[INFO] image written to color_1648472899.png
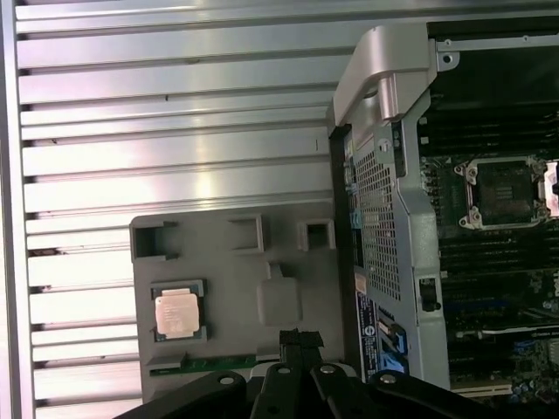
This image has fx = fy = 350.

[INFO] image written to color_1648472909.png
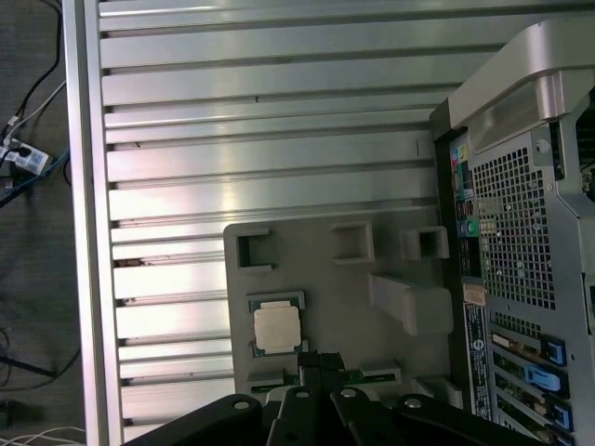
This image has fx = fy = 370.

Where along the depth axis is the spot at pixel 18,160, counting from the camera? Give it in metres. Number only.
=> 1.142
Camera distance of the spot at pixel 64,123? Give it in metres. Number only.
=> 1.202
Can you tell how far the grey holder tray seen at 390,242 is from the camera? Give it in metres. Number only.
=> 0.372
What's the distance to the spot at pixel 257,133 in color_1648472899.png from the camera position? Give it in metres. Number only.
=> 0.379
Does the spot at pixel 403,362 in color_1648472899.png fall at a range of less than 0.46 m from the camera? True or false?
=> true
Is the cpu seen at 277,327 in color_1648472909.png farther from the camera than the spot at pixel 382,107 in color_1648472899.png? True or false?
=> true
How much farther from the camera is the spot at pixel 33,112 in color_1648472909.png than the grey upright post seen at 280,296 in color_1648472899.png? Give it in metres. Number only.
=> 0.971
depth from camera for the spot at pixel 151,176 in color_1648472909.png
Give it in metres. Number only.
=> 0.375
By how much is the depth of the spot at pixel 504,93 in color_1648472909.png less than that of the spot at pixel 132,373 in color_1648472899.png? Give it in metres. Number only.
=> 0.117
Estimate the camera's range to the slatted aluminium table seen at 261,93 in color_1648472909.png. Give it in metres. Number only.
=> 0.382
